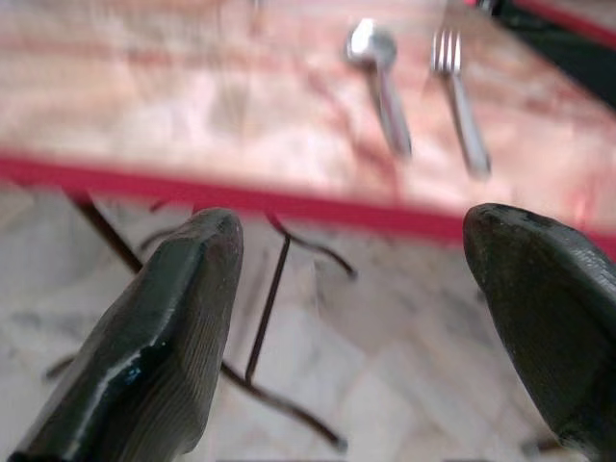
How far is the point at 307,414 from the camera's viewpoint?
0.781m

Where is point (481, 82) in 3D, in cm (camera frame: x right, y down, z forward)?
(10.6, -8.8, 24.0)

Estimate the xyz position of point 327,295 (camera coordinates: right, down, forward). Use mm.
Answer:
(48, 186, 1043)

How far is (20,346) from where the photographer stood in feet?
2.749

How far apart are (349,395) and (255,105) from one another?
2.501ft

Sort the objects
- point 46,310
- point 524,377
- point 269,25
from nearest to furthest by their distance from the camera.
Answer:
point 524,377 < point 269,25 < point 46,310

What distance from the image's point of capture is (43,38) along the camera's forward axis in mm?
246

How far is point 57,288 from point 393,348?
842 millimetres

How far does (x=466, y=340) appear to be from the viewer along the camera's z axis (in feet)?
3.128

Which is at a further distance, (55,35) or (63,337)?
(63,337)

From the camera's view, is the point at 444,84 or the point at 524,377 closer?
the point at 524,377

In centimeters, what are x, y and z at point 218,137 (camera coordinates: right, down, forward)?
(-3.8, -3.7, 16.4)

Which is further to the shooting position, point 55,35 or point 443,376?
point 443,376

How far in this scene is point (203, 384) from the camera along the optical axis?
0.067 metres

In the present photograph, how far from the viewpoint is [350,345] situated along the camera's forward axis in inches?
36.06

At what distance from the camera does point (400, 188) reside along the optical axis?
148 millimetres

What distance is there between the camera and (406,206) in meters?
0.155

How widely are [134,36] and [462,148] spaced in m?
0.229

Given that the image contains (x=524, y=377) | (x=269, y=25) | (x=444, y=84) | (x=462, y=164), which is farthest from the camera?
(x=269, y=25)

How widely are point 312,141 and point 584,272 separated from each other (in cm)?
12.3

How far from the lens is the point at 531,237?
0.072 m

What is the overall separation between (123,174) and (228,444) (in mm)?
706

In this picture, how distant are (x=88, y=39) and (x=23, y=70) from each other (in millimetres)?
63
